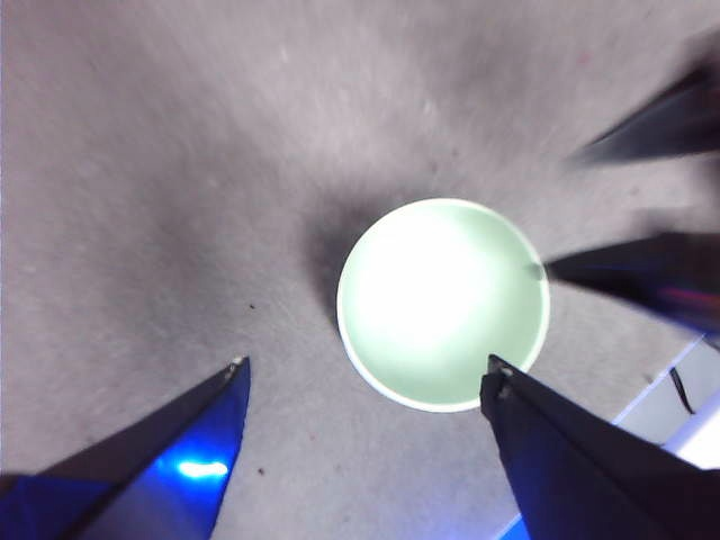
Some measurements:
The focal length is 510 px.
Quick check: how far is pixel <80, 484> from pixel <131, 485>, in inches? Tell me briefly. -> Around 0.5 inches, point to point.
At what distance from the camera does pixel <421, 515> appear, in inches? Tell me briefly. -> Looks like 15.3 inches.
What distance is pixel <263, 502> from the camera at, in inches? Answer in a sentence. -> Pixel <263, 502> sits about 14.9 inches away.
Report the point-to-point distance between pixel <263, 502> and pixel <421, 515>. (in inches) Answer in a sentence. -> They're about 4.7 inches apart.
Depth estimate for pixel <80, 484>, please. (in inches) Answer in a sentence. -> I'd say 2.6 inches.
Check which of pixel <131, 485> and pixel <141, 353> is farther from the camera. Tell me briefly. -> pixel <141, 353>
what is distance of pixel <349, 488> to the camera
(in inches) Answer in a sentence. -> The camera is 15.2 inches from pixel <349, 488>.
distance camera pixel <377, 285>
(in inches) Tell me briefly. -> Maybe 16.0 inches.
